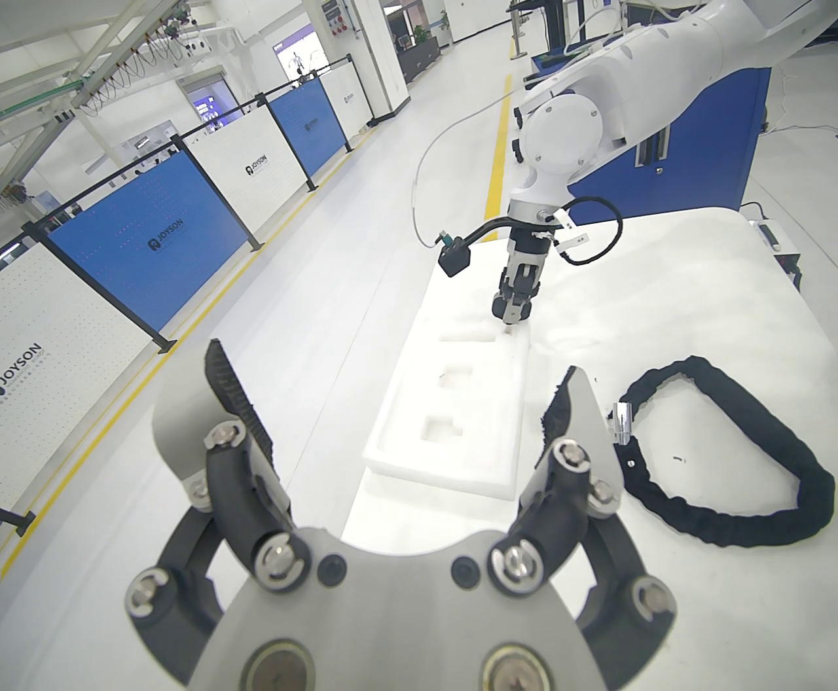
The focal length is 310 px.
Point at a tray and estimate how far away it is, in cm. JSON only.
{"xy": [485, 451], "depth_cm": 38.1}
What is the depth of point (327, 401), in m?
1.483
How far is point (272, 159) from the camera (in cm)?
356.8
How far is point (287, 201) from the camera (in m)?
3.968
